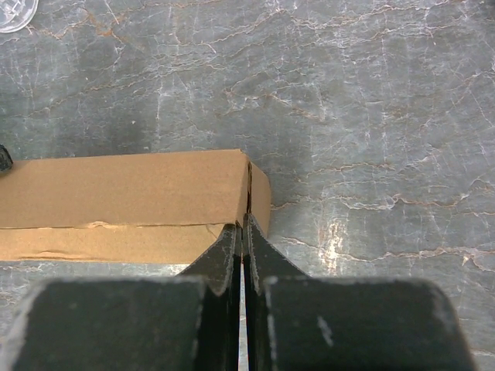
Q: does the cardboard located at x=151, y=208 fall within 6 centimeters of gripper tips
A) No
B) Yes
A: B
